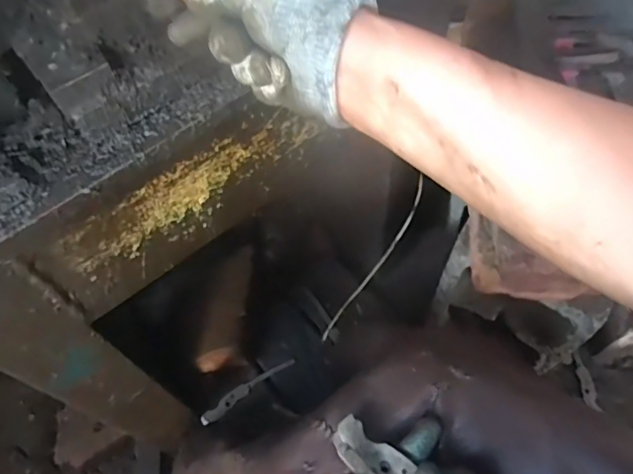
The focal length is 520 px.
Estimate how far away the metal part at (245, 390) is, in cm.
86.9
